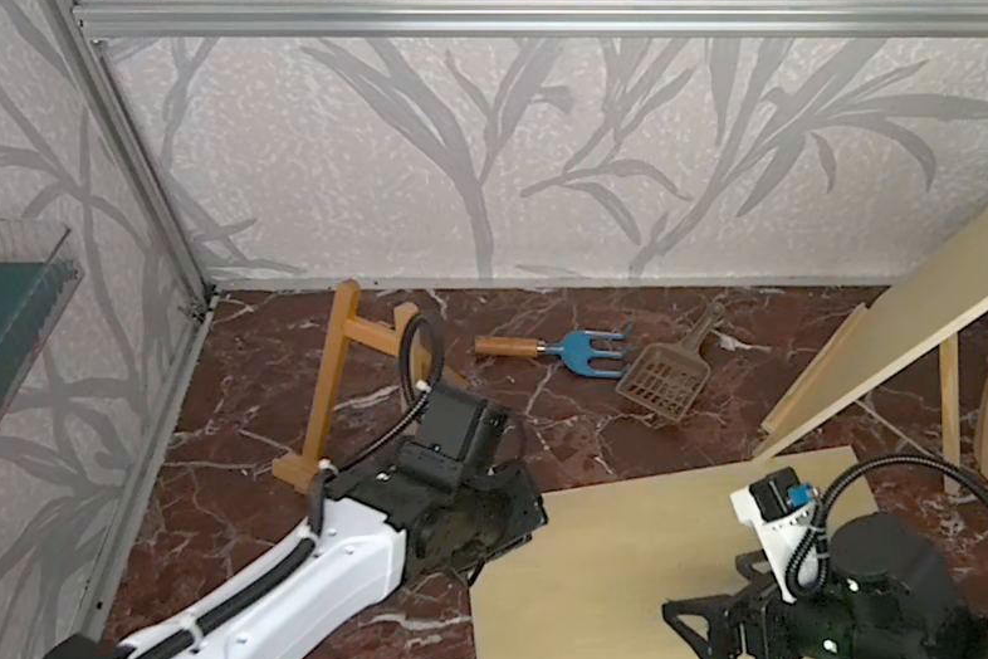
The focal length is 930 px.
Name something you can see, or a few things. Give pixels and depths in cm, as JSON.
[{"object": "blue garden fork", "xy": [578, 348], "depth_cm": 116.0}]
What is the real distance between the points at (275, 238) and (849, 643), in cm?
89.8
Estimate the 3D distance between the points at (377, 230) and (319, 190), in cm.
9.1
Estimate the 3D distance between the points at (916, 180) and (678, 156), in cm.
30.2
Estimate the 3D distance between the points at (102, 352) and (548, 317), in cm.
52.5
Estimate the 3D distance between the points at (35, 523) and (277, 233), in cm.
45.6
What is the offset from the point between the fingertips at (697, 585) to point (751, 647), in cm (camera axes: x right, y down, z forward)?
3.1, 2.5, -8.7
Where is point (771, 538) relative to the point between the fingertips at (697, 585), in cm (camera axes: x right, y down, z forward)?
4.7, -5.4, -8.0
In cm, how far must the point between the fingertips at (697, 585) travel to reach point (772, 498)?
13.7
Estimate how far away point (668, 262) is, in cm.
124.9
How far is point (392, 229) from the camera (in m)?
1.21
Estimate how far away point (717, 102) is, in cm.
107.2
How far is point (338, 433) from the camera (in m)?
1.09
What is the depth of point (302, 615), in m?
0.52
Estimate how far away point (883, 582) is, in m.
0.58
